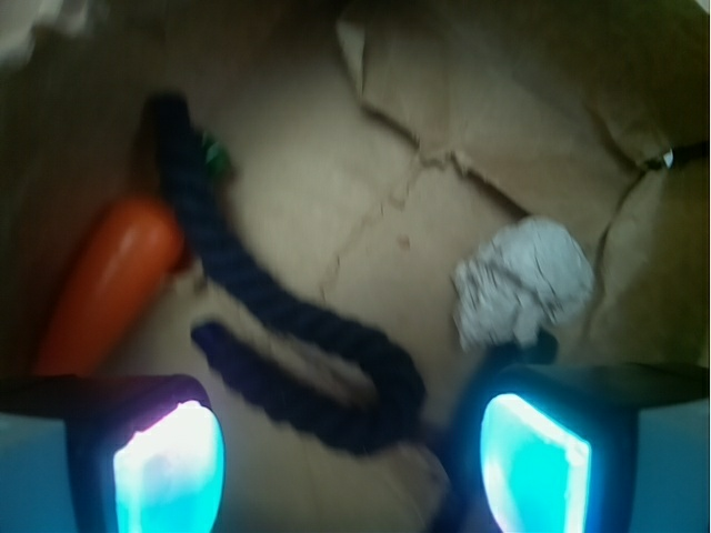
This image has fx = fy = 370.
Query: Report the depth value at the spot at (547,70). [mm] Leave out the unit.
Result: 167
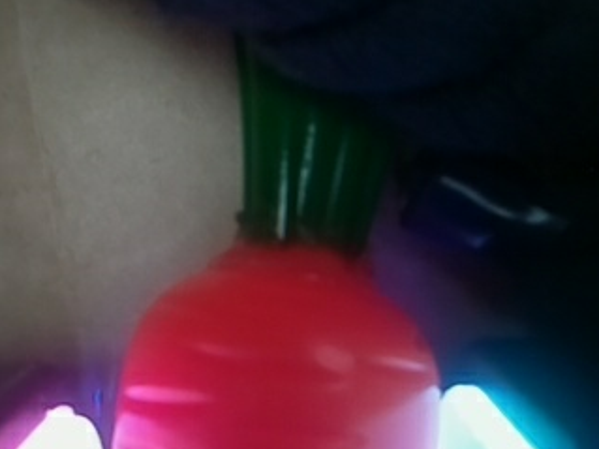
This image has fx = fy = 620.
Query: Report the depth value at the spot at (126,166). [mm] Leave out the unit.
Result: 86
